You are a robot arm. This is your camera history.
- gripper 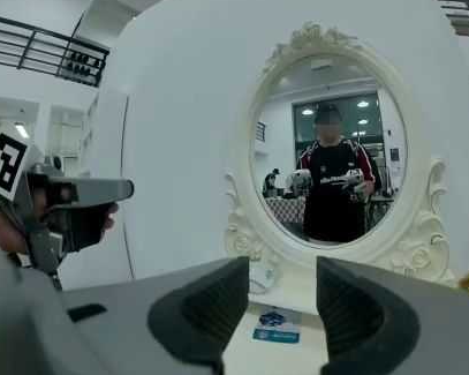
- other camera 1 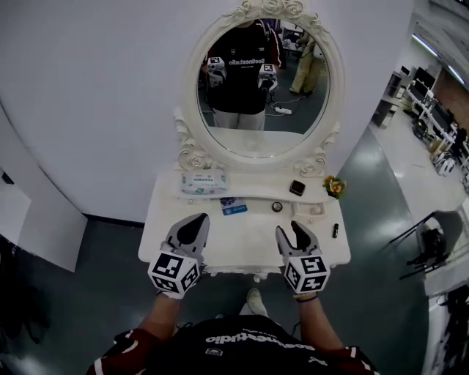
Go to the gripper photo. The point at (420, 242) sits 24.4 cm from the camera.
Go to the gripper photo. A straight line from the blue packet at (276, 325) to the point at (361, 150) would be 52.5 cm long.
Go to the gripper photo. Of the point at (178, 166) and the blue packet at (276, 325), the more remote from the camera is the point at (178, 166).
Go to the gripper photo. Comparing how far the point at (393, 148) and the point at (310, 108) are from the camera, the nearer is the point at (393, 148).
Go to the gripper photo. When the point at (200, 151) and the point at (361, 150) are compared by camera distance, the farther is the point at (200, 151).
